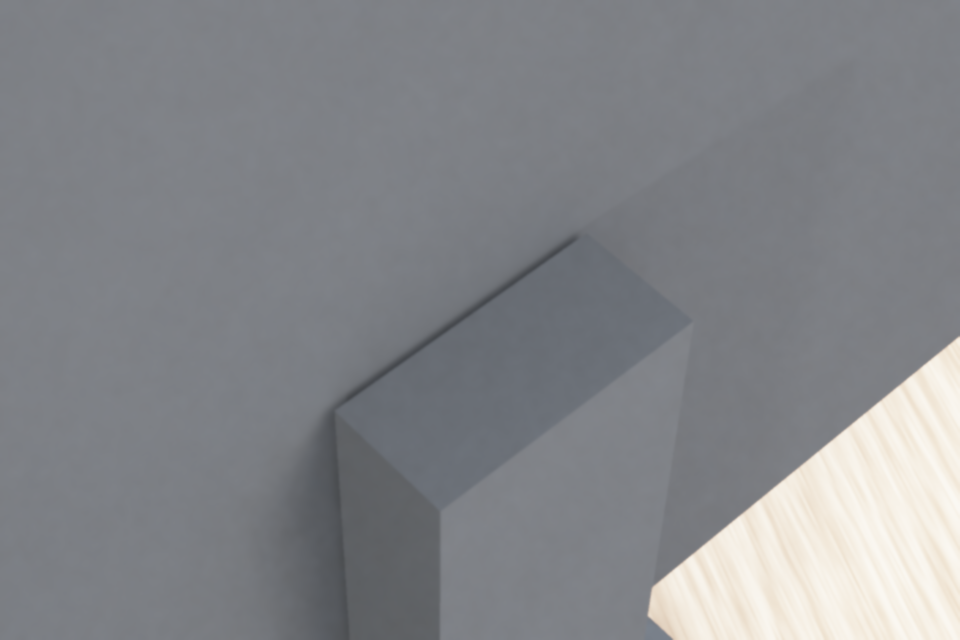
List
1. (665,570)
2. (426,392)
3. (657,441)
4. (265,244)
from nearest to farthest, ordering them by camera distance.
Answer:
(265,244) < (426,392) < (657,441) < (665,570)

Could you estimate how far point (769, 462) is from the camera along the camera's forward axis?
498 mm

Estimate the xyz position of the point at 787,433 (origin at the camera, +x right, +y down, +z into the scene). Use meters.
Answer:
(0.072, 0.026, 0.494)

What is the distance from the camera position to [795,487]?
0.660 m

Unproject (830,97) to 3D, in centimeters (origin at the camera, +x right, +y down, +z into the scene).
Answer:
(6.5, -4.1, 39.5)

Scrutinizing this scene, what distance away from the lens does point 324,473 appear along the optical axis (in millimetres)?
346

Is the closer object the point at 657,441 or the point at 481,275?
the point at 481,275

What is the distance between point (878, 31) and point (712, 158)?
44 millimetres

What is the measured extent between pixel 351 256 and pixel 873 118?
14.5cm

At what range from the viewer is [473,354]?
1.115 ft

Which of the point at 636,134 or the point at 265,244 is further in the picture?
the point at 636,134

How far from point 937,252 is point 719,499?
7.6 cm

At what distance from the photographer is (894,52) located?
403mm

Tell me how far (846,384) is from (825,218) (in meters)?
0.083

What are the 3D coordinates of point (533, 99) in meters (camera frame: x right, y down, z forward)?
(0.008, -0.033, 0.320)

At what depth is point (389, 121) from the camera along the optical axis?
0.296 metres

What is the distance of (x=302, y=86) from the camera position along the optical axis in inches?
10.88

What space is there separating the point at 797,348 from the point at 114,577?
0.635ft

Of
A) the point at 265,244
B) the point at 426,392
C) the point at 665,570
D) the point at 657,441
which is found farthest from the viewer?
the point at 665,570

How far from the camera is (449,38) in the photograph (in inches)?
11.56

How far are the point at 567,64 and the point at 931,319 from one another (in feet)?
0.730

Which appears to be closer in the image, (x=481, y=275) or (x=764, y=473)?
(x=481, y=275)

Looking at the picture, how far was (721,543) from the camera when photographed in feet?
2.124
